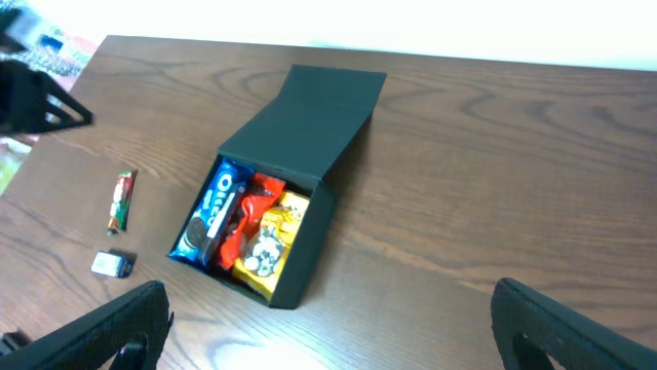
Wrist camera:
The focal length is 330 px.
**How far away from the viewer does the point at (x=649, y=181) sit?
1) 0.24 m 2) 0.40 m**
2

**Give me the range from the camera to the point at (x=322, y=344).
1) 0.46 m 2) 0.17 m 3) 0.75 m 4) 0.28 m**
1

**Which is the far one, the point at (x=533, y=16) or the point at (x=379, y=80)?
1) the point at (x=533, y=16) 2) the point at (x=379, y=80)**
2

